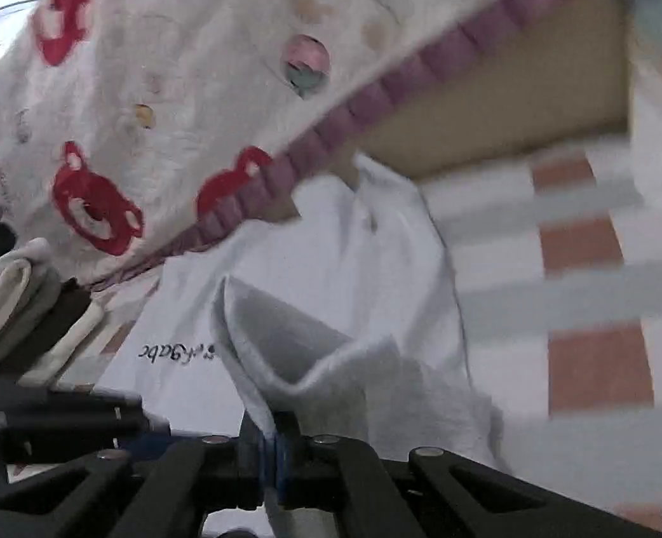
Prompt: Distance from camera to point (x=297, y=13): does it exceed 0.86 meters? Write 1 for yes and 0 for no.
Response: 0

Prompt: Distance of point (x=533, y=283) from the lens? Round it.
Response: Approx. 0.35 meters.

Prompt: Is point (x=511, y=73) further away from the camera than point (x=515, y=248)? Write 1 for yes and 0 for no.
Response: 1

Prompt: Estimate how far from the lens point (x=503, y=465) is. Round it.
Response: Approx. 0.24 meters.

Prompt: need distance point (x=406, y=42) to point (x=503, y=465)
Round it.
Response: Approx. 0.44 meters.

